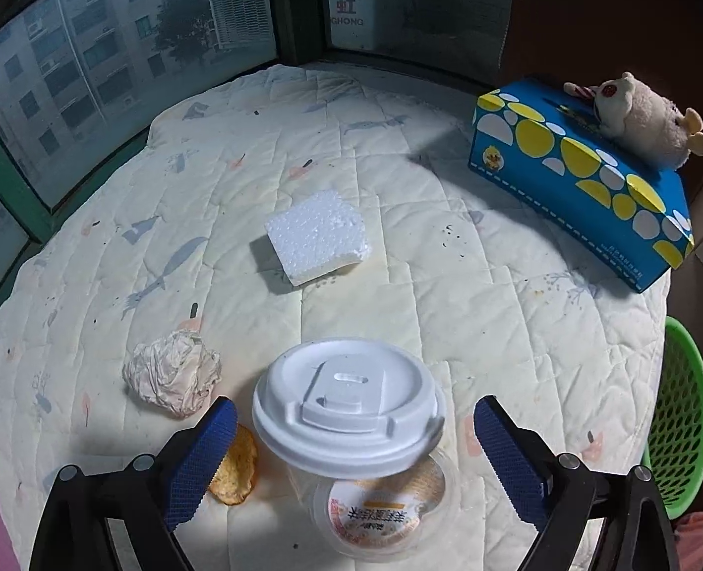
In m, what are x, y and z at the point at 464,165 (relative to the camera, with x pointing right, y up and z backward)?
(0.116, 0.126, -0.285)

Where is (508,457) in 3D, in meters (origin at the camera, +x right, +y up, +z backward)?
(0.050, -0.053, -0.076)

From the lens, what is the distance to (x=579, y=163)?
0.177m

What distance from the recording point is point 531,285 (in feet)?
0.675

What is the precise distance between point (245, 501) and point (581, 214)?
33.3cm

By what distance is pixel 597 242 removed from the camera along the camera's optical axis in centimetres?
20.8

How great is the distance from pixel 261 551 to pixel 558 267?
0.299 metres

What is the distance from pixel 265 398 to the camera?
0.120 m

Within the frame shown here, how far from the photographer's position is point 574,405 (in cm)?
15.4

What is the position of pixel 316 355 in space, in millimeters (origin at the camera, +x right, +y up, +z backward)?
(-17, -33, -143)

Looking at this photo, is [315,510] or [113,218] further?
[113,218]

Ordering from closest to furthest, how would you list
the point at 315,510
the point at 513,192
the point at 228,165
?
the point at 315,510 → the point at 513,192 → the point at 228,165

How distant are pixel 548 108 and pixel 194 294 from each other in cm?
35.3

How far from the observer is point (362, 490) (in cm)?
11.1

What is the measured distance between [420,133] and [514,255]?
0.190 metres

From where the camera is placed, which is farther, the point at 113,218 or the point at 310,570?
the point at 113,218

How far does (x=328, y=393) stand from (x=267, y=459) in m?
0.081

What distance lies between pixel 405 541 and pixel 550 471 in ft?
0.316

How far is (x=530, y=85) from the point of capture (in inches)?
9.39

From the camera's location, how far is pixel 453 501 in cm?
13.4

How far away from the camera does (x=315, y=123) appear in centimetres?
34.6

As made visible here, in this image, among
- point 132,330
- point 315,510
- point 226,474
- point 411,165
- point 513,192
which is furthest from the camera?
point 411,165

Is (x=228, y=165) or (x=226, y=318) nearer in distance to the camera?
(x=226, y=318)
